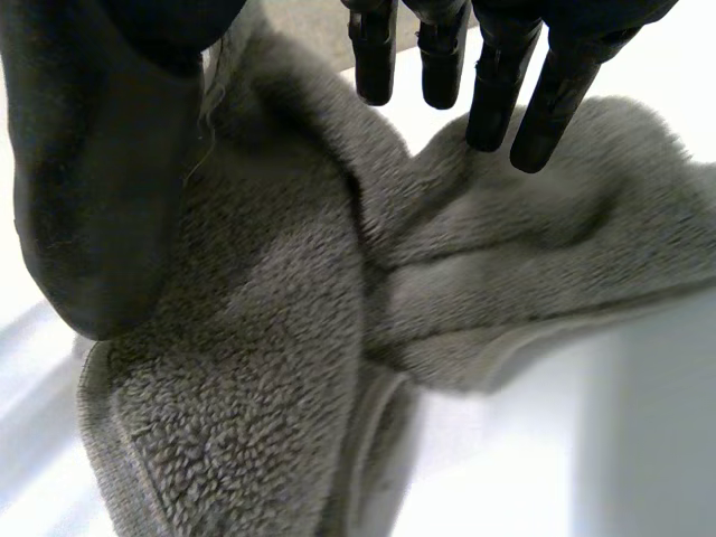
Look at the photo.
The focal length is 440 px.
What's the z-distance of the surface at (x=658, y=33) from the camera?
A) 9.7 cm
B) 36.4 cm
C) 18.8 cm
B) 36.4 cm

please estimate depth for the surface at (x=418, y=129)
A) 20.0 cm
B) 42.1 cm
B) 42.1 cm

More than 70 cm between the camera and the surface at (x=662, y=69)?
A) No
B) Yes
A) No

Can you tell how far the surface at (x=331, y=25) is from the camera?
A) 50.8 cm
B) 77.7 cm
B) 77.7 cm

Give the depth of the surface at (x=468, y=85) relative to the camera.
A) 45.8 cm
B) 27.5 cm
A) 45.8 cm

